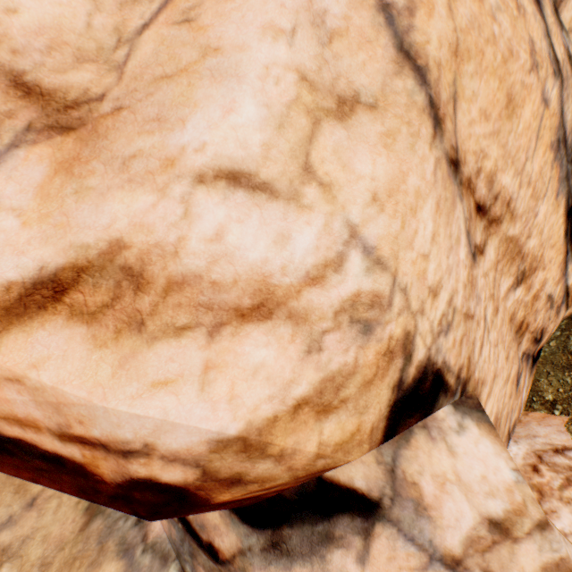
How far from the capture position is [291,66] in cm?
211

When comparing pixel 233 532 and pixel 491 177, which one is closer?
pixel 233 532

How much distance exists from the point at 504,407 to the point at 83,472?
7004mm

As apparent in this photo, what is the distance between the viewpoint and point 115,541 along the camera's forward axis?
401 cm

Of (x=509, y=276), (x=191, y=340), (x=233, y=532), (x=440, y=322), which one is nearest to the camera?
(x=191, y=340)

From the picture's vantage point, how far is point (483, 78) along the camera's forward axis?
342 centimetres

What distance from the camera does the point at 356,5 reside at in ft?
7.79

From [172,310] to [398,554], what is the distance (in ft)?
12.2

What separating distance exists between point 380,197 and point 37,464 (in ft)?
10.9

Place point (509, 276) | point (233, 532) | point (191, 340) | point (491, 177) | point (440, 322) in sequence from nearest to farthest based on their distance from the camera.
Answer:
point (191, 340)
point (440, 322)
point (233, 532)
point (491, 177)
point (509, 276)

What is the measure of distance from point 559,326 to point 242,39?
1144 cm

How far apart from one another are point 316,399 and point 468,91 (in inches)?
149

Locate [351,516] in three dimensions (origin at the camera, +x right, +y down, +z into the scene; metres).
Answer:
(0.75, 2.63, 3.27)

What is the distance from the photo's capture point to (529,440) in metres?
6.88

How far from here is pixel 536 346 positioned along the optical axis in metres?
7.23

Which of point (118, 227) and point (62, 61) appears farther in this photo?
point (62, 61)

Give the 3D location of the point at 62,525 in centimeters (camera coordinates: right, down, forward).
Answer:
(-302, 324, 386)

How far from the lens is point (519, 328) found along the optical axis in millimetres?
6121

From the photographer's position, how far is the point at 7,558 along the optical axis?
346 cm

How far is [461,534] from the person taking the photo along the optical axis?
3.20m

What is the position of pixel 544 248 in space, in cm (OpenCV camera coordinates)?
(548, -81, 606)

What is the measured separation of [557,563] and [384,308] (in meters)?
3.65

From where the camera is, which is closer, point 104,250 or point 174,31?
point 104,250
